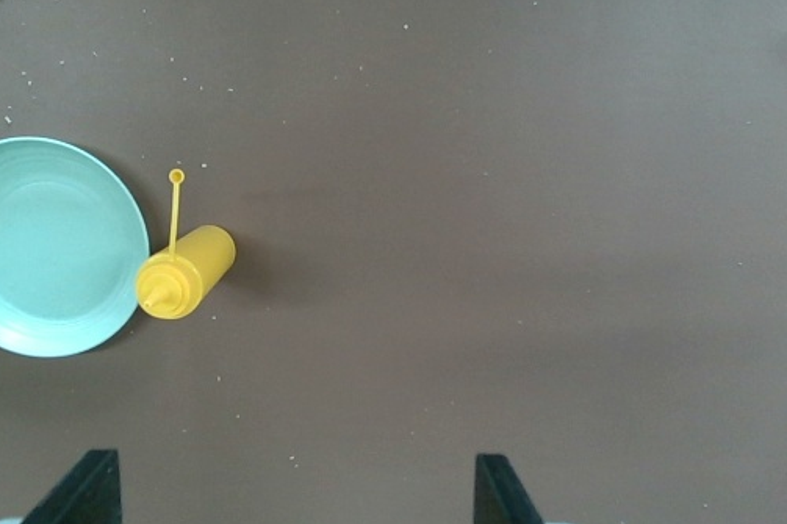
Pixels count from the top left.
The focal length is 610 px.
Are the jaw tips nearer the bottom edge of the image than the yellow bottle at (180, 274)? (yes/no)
Yes.
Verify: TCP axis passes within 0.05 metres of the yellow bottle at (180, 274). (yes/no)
No
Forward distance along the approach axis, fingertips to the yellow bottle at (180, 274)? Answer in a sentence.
Along the tool axis, the yellow bottle at (180, 274) sits beyond the tool tip by 0.248 metres.
